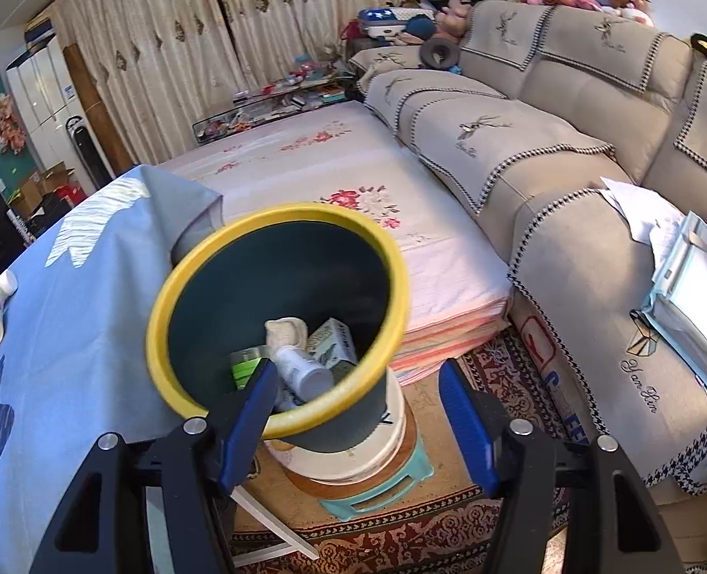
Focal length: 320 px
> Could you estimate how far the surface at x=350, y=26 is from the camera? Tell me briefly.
The surface at x=350, y=26 is at a depth of 1.85 m.
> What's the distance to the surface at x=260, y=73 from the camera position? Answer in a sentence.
From where the picture was taken, the surface at x=260, y=73 is about 2.20 m away.
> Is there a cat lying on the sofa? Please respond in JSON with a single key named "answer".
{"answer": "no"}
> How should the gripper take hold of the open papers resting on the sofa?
Gently, without creasing them
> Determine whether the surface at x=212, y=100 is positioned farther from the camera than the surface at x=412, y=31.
Yes
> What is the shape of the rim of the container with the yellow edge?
The rim is circular.
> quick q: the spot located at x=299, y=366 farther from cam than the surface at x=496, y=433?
Yes
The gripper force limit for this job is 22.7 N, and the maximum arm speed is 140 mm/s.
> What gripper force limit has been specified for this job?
22.7 N
